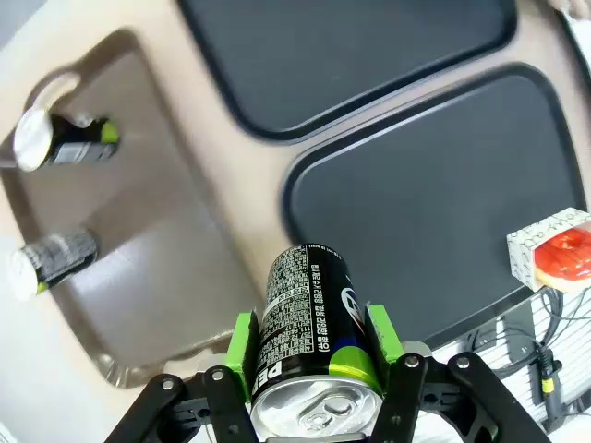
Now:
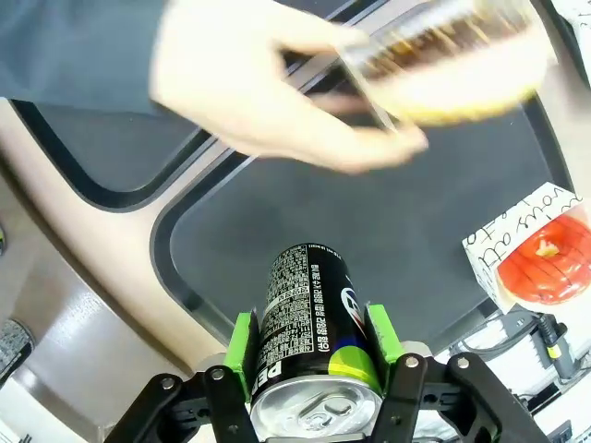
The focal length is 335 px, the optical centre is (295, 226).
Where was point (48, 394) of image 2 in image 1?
[82, 318]
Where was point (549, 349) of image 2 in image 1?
[544, 382]
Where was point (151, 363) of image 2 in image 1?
[227, 294]
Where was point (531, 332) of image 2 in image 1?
[531, 363]
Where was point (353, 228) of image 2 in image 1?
[437, 204]
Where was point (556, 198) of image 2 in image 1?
[576, 215]
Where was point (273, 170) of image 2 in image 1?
[393, 145]
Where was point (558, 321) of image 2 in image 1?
[554, 358]
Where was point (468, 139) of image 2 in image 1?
[522, 160]
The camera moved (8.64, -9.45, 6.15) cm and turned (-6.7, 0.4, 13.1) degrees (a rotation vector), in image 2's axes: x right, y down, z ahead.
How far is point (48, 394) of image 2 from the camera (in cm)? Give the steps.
In image 1: (82, 318)
Lens distortion: too large to triangulate
Depth by eye ≈ 34.3 cm
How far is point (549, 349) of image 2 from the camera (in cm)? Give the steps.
In image 1: (544, 382)
Lens distortion: too large to triangulate
Depth by eye ≈ 47.9 cm
